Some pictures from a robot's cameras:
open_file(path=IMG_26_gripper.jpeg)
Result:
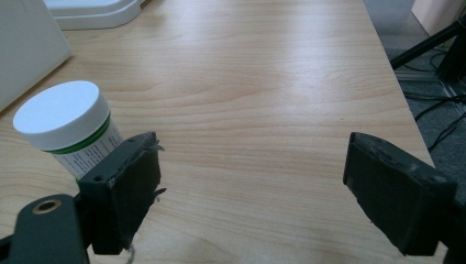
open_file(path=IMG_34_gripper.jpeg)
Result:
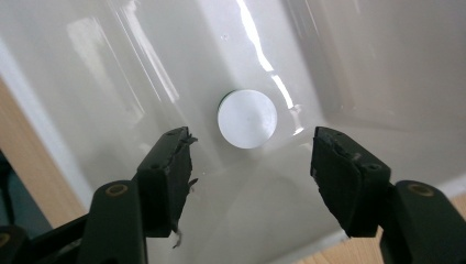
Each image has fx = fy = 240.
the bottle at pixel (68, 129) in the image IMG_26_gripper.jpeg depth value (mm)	108
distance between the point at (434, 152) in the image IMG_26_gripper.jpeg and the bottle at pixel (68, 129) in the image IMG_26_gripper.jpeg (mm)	1083
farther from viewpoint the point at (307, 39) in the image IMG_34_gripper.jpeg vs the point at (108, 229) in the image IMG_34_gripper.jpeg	point at (307, 39) in the image IMG_34_gripper.jpeg
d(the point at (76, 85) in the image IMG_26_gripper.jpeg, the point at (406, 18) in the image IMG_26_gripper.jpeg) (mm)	1985
